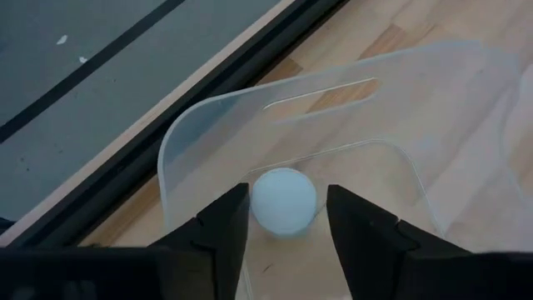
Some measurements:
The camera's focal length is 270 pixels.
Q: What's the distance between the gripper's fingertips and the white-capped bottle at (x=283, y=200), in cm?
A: 0.8
